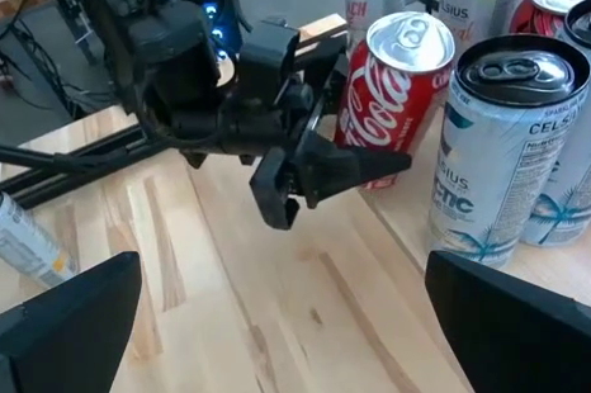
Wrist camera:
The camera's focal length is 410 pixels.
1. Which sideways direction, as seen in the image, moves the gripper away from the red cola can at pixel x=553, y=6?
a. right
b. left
b. left
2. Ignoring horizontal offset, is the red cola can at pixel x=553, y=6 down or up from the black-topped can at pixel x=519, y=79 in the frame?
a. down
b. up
b. up
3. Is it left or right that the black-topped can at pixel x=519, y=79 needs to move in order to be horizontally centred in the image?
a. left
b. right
a. left
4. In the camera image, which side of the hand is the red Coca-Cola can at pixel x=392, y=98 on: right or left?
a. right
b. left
a. right
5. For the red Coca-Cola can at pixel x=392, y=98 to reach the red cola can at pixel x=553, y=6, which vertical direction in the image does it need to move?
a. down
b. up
b. up
